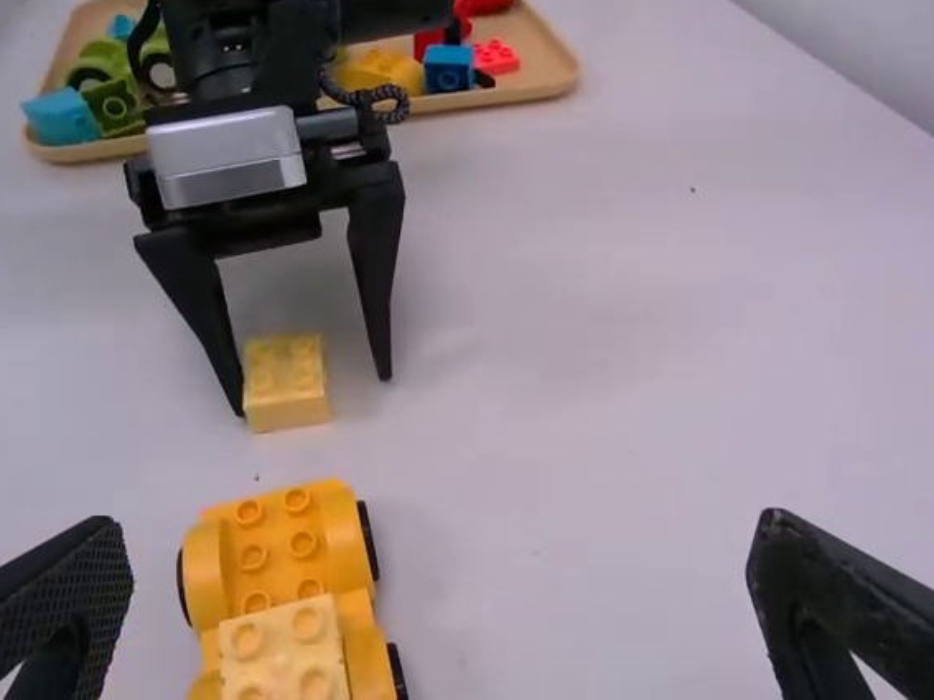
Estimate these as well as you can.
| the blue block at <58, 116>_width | 3.6 centimeters. |
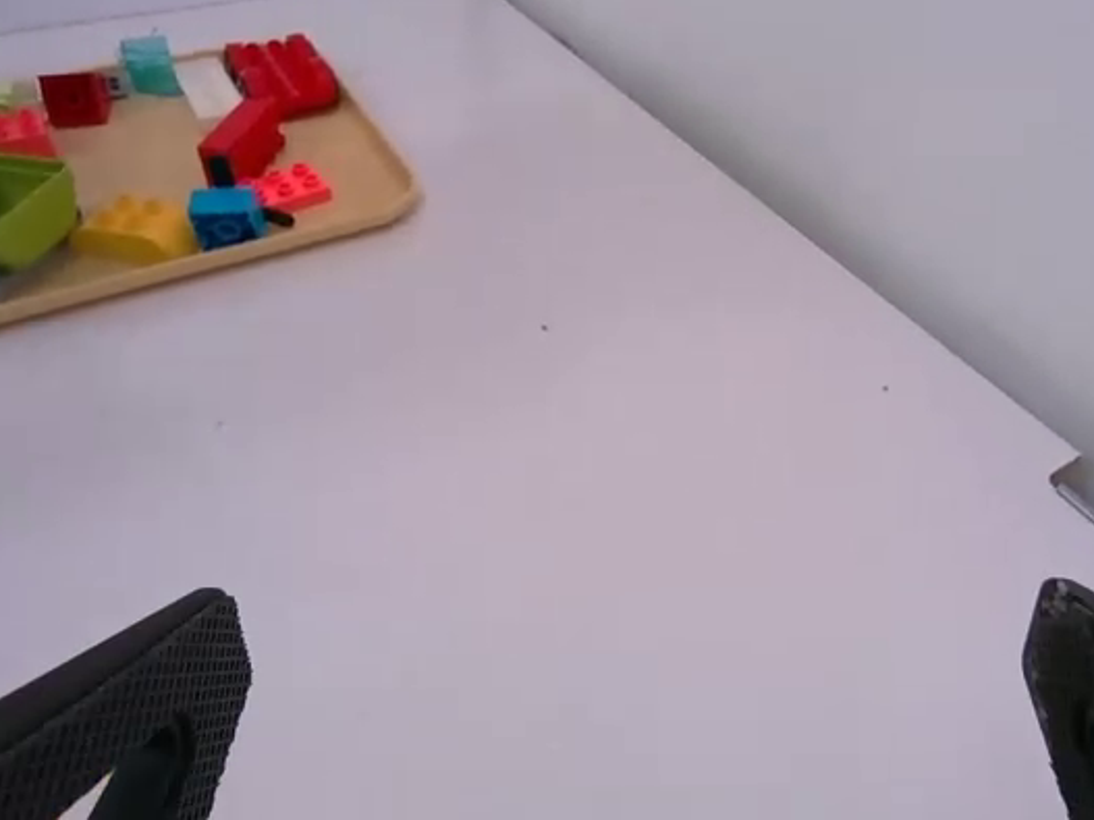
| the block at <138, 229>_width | 3.7 centimeters. |
